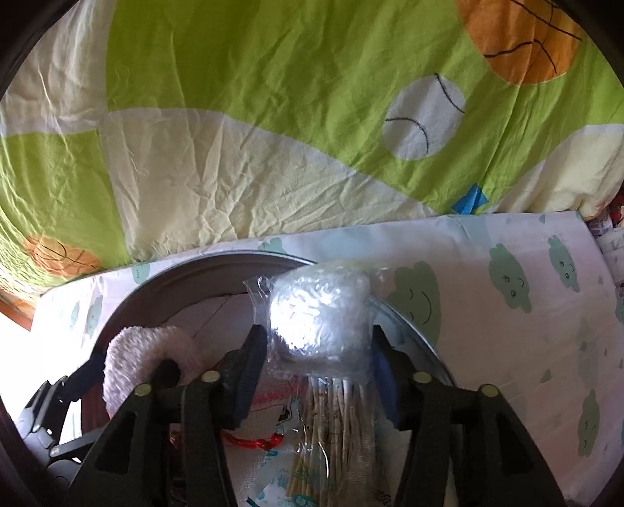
**Question:** Compute the depth of the spot at pixel (475, 210) in camera coordinates. Roughly is fine. Write numbers in words.
**Answer:** Twenty centimetres

**Question:** Compute the depth of the spot at pixel (492, 255) in camera coordinates. Roughly is fine. Write numbers in words.
**Answer:** Seventeen centimetres

**Question:** Compute the depth of the spot at pixel (488, 160) in camera coordinates. Roughly is fine. Write numbers in words.
**Answer:** Fifteen centimetres

**Question:** Compute the depth of the spot at pixel (346, 463) in camera coordinates. Roughly is fine. Write numbers in words.
**Answer:** Eight centimetres

**Question:** Compute the depth of the spot at pixel (499, 175) in camera coordinates. Roughly is fine. Write numbers in words.
**Answer:** Sixteen centimetres

**Question:** Compute the depth of the spot at pixel (320, 232) in camera coordinates. Roughly is fine. Write numbers in words.
**Answer:** Twenty-two centimetres

